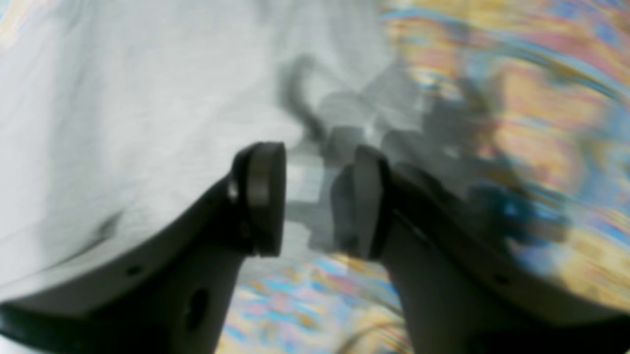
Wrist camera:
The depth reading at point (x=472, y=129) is 17.2 cm.
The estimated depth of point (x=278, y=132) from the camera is 20.3 cm.
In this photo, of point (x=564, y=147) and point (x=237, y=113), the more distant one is point (x=237, y=113).
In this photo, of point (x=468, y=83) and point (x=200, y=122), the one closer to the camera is point (x=468, y=83).
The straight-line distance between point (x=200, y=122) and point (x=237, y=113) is 3.3 cm.
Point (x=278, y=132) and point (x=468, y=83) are 13.3 cm apart.
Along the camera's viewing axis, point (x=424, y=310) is 7.4 cm out.
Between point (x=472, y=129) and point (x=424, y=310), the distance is 13.8 cm.
